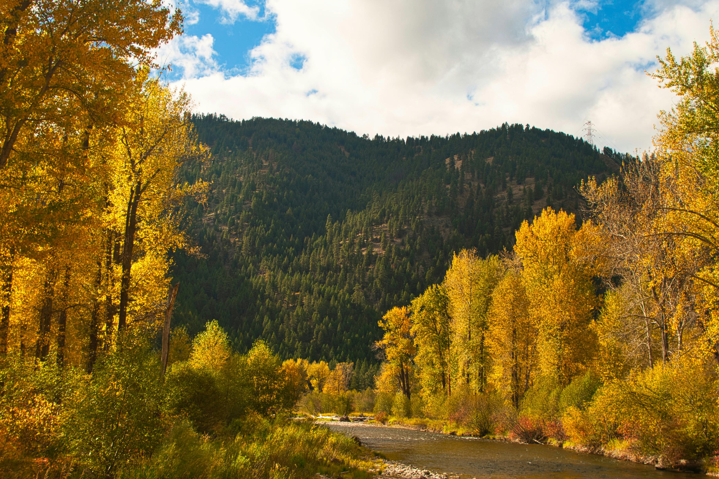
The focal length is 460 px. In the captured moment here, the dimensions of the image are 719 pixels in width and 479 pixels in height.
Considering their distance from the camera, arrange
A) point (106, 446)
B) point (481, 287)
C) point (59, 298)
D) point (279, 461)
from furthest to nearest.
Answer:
point (481, 287) > point (59, 298) > point (279, 461) > point (106, 446)

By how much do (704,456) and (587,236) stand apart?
1750cm

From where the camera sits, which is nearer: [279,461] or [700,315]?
[279,461]

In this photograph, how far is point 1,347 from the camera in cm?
1418

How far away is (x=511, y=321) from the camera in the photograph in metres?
37.4

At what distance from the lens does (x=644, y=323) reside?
2721 centimetres

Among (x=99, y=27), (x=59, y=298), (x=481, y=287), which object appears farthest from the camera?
(x=481, y=287)

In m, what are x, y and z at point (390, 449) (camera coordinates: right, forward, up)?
(2.00, 29.04, -13.63)

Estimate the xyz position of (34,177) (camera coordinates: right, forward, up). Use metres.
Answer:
(-10.12, 14.09, 1.90)

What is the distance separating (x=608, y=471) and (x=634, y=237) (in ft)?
39.5

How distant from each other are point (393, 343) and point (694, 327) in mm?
33871

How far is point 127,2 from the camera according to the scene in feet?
42.5

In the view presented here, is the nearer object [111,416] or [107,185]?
[111,416]

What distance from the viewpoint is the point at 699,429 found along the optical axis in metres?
19.7

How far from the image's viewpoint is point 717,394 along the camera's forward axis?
19655mm

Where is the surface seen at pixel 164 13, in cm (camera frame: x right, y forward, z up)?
(-563, 1335, 648)

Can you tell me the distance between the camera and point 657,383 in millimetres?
21508

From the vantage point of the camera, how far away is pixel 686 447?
20.2 meters

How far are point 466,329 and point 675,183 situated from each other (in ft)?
75.3

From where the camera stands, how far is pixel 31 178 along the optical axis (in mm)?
13837

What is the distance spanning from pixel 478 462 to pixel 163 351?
647 inches

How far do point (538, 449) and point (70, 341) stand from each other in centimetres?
2791

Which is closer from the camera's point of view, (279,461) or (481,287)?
(279,461)
